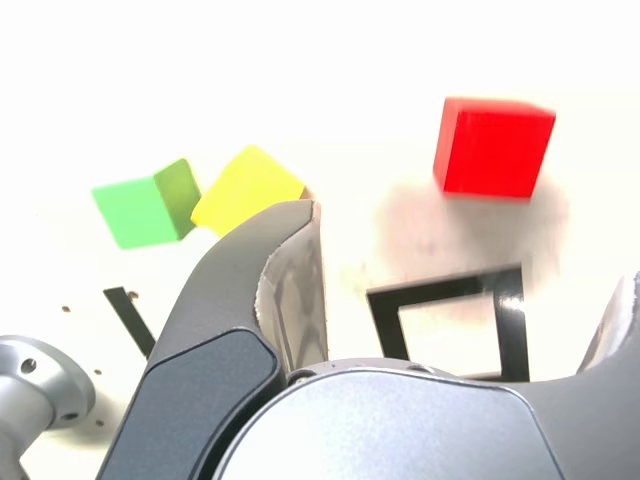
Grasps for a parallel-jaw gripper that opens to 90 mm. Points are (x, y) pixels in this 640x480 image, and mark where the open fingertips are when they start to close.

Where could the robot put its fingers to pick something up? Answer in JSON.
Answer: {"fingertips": [[462, 214], [508, 53]]}

